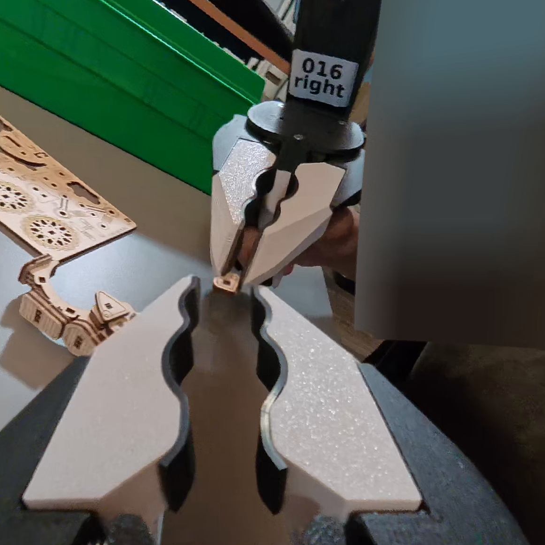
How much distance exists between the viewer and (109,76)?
1.114ft

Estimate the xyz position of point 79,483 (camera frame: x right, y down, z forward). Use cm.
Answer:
(-3.4, 3.7, 5.8)

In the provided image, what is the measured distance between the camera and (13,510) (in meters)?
0.053

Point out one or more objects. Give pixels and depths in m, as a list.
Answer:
- partly built wooden model (69, 314): 0.170 m
- green plastic bin (98, 67): 0.335 m

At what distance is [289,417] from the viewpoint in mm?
77

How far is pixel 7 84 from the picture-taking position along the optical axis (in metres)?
0.331

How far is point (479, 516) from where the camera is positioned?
0.061m

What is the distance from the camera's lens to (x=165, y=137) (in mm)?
379

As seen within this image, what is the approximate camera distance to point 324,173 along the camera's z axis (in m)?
0.220

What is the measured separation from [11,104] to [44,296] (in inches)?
9.50

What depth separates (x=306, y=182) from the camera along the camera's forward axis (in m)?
0.209

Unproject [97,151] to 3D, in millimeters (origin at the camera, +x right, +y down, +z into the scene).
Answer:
(-163, -107, 350)

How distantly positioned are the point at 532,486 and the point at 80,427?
9.03 inches
